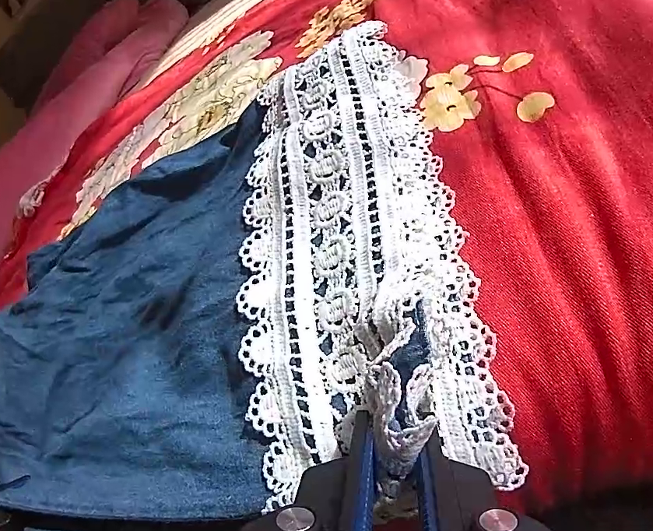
<question>What's the distance to the surface at <223, 295> from the camera position? Use m. Digits only.</question>
<answer>0.179</answer>
<question>Looking at this photo, is the surface at <345, 414> or the surface at <110, 19> farther from where the picture was taken?</question>
<answer>surface at <110, 19></answer>
<question>I'd like the distance from the camera to the surface at <89, 175>. Use m. Digits only.</question>
<answer>0.576</answer>
